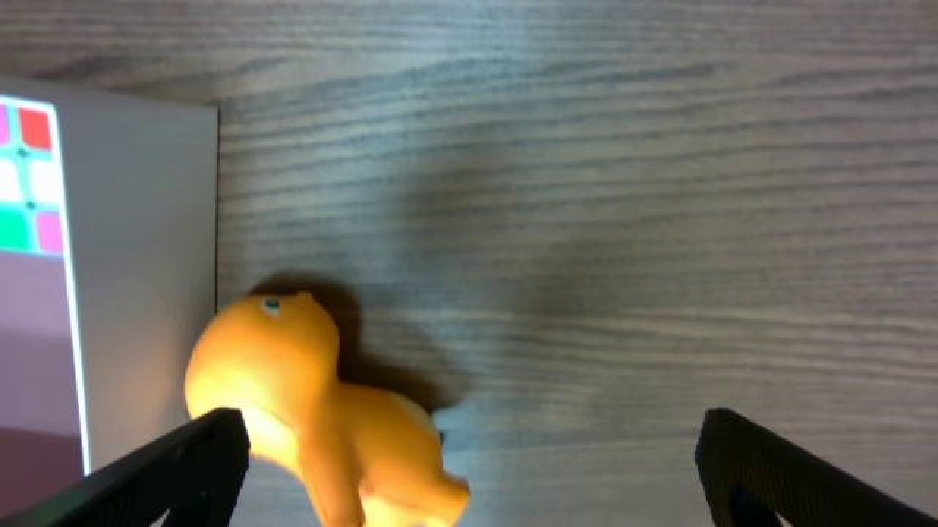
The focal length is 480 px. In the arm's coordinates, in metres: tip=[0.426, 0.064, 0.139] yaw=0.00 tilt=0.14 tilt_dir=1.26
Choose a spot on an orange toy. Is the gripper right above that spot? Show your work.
Orange toy: at (349, 436)
Where the gripper would land: (454, 245)
Offset right in the image ≈ -0.045 m
Offset up in the image ≈ -0.069 m
Image right, in the arm's axes = (cos(yaw), sin(yaw)) = (cos(0.00), sin(0.00)) = (1.000, 0.000)
Image up, in the arm's axes = (-sin(yaw), cos(yaw)) = (0.000, 1.000)
Move = offset right * image right + offset up * image up = -0.045 * (1.000, 0.000) + (-0.069) * (0.000, 1.000) = (-0.045, -0.069) m
New position = tip + move = (0.426, 0.064) + (-0.045, -0.069) = (0.381, -0.005) m
Length of the move = sqrt((-0.045)^2 + (-0.069)^2) = 0.082 m
Lined up (within 0.02 m)? 0.082 >= 0.02, so no
